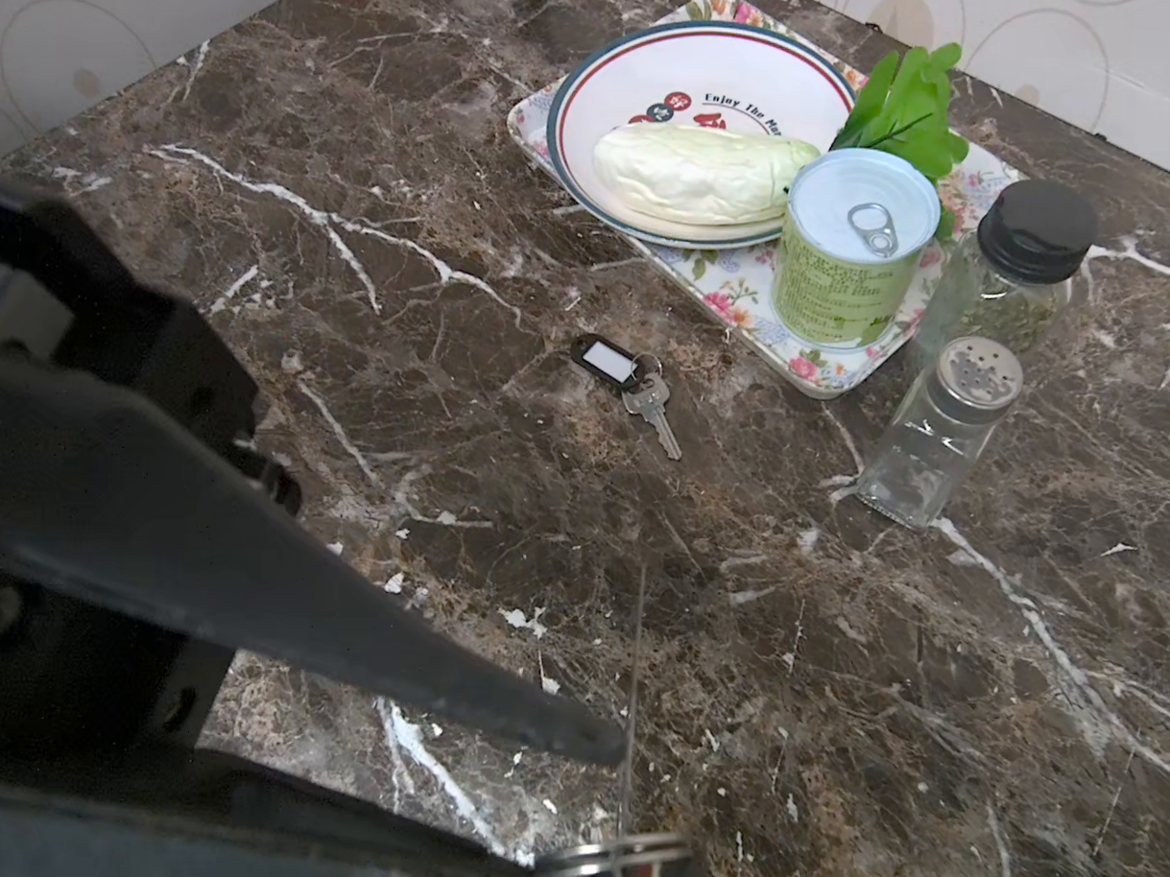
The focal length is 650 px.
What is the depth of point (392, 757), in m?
0.283
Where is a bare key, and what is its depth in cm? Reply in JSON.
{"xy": [642, 400], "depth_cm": 35.4}
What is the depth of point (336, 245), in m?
0.408
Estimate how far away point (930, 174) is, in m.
0.337
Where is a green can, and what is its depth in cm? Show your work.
Location: (860, 203)
Edges: (784, 221), (913, 274)
Size in the image = √((913 - 784)² + (274 - 221)²) = 139 px
Actual size ≈ 6.8 cm
Distance from the camera = focal length × actual size / size in the image = 650 × 6.8 / 139 = 31.8 cm
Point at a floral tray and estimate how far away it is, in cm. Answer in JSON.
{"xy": [726, 280], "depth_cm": 38.7}
